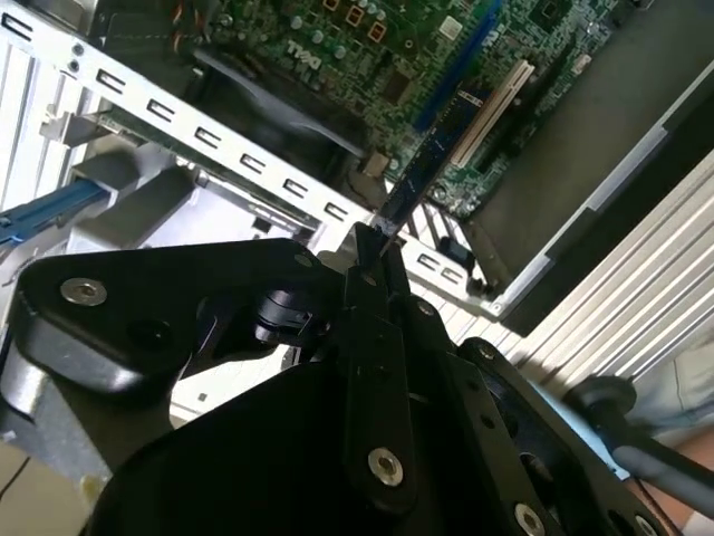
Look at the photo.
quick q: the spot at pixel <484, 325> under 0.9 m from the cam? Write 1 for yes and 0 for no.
1
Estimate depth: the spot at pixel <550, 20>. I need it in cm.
That's 30.9 cm.
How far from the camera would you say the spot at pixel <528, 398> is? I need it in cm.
It's 10.2 cm away.
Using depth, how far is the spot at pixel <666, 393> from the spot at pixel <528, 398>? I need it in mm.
Looks like 814 mm.
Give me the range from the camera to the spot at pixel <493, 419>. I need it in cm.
It's 8.1 cm away.
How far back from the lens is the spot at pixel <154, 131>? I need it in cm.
Close to 29.5 cm.
